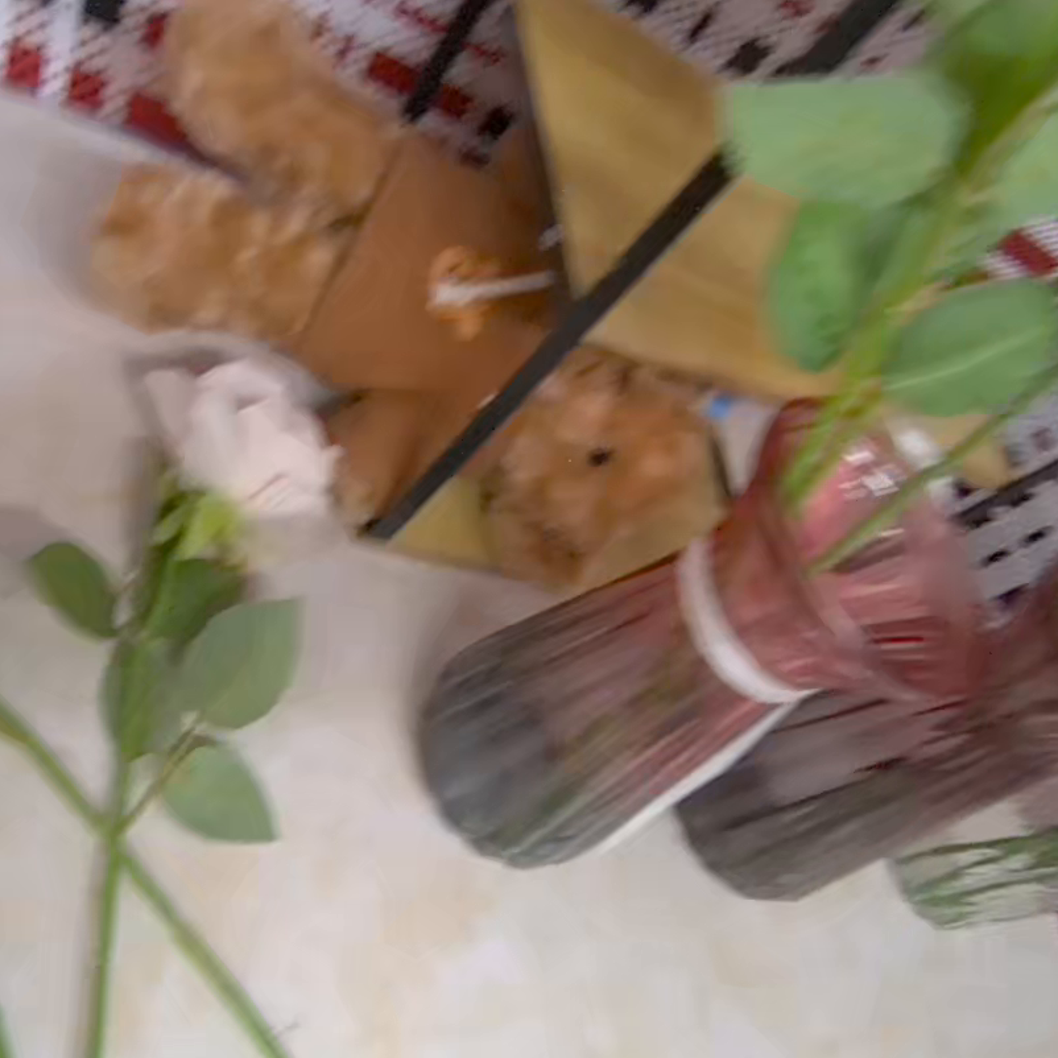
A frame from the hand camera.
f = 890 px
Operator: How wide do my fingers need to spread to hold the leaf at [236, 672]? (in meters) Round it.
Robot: 0.05 meters
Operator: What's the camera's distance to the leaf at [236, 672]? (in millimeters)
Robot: 361 millimeters
